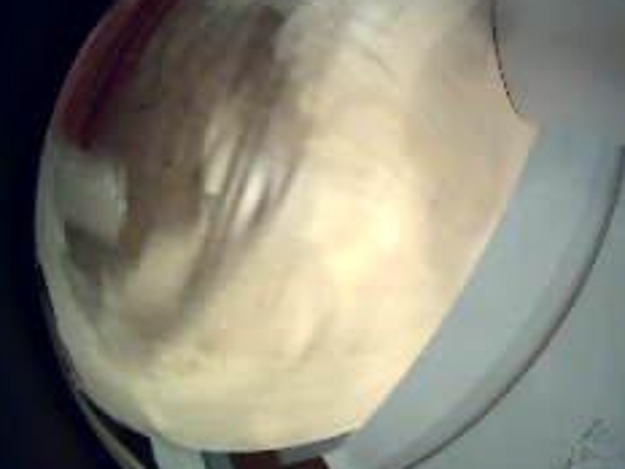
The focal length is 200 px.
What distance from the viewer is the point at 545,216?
31.7cm

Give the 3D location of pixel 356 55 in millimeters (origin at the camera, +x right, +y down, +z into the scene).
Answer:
(13, -87, 77)

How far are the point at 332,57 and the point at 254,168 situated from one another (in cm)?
6.2

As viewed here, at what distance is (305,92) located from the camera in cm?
8.2

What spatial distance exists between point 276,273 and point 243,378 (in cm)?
10.1

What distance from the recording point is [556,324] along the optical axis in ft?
0.80

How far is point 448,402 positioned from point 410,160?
86.7cm

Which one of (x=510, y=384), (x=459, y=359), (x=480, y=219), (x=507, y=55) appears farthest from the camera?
(x=459, y=359)

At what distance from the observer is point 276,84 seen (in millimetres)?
78

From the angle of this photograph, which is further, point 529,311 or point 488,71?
point 529,311

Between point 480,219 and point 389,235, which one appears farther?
point 480,219

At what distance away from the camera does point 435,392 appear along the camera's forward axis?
551 millimetres

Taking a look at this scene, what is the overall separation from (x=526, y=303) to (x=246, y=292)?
0.69m

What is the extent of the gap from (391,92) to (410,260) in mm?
119

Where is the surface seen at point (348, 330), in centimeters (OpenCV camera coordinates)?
(2.5, 7.7, 15.6)

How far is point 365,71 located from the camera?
81 mm

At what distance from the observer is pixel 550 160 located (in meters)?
0.30

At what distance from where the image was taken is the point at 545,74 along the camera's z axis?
4.9 centimetres

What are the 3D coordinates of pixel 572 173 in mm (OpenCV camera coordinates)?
(728, -186, 234)

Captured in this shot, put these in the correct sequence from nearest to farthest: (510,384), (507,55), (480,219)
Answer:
(507,55)
(480,219)
(510,384)

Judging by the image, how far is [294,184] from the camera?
0.327 feet

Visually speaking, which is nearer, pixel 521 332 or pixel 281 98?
pixel 281 98

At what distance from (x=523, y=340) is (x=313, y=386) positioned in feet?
2.05
